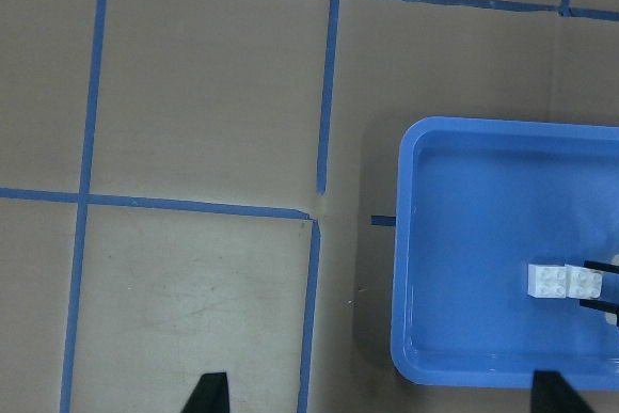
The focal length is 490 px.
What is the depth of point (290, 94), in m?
0.526
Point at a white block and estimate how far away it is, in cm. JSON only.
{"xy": [546, 278], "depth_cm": 50.7}
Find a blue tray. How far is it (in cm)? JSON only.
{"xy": [498, 196], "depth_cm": 52.9}
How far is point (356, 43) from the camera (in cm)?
53.0
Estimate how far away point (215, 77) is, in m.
0.524
